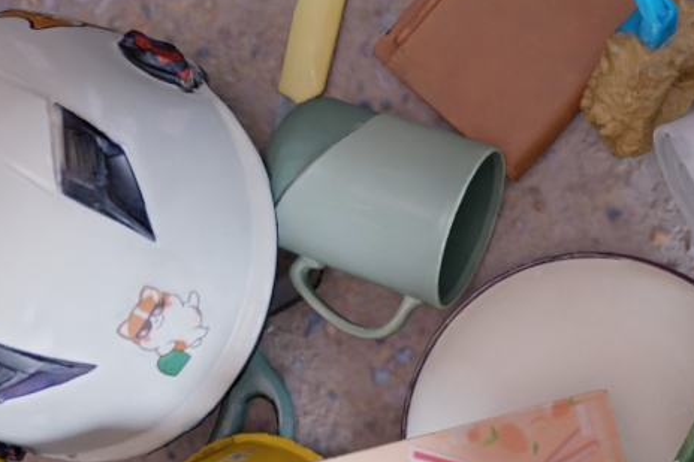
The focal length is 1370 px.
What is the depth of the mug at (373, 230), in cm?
69.2
